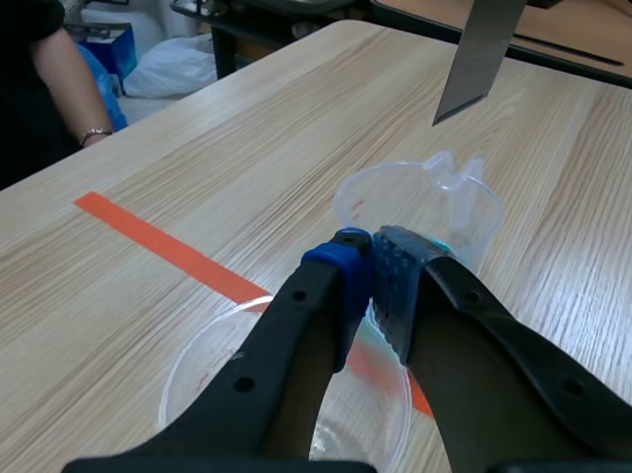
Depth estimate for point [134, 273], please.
It's 334 mm away.
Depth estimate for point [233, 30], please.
It's 1144 mm away.
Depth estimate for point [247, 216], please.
It's 380 mm away.
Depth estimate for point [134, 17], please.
It's 2190 mm away.
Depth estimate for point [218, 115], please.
It's 499 mm away.
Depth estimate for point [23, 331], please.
It's 299 mm away.
